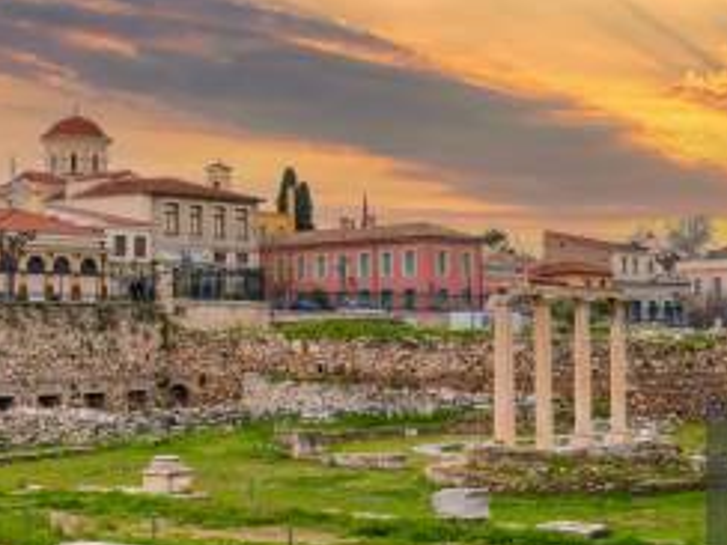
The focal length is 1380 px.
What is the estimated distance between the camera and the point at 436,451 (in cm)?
3529

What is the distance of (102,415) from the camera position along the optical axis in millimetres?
43487

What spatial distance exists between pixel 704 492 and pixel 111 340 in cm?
2823

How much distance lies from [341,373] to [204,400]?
5.82 metres

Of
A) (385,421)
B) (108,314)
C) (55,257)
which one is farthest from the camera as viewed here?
(55,257)

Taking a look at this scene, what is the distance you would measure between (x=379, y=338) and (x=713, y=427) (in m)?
13.9

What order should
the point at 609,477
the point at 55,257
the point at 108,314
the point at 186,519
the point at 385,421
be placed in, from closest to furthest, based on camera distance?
the point at 186,519 < the point at 609,477 < the point at 385,421 < the point at 108,314 < the point at 55,257

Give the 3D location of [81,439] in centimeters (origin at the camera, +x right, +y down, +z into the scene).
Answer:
(-781, 470, 4011)

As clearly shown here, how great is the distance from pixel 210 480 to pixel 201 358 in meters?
24.0

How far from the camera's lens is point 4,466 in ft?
116

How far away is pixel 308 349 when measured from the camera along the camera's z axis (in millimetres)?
52861

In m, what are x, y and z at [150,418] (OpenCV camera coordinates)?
(-6.52, 4.54, 44.04)

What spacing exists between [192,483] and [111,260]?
48.0 metres

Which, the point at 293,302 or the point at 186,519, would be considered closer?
the point at 186,519

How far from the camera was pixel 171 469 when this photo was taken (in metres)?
28.6

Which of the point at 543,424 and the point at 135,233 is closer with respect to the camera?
the point at 543,424

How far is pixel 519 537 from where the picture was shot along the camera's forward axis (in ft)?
69.7

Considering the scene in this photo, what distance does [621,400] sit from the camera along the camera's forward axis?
35277mm

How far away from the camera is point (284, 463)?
114 feet

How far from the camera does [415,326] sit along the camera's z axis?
53572 mm

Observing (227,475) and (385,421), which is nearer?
(227,475)

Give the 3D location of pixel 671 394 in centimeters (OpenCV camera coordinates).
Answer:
(1107, 441, 4881)

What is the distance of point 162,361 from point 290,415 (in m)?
8.89
